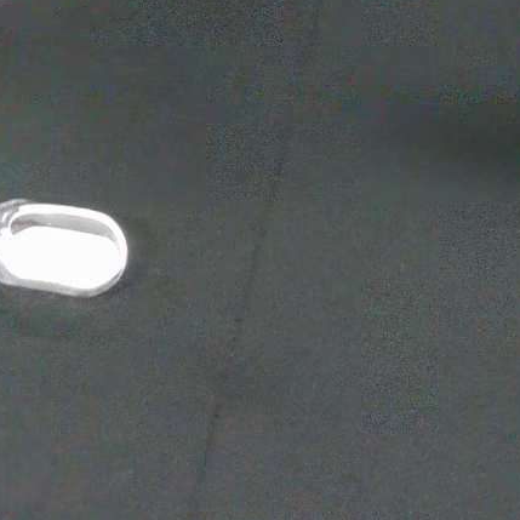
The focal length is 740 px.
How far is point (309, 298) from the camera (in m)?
0.321
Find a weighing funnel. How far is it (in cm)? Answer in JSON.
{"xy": [47, 247], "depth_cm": 31.5}
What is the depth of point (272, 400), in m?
0.301
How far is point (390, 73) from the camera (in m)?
0.378
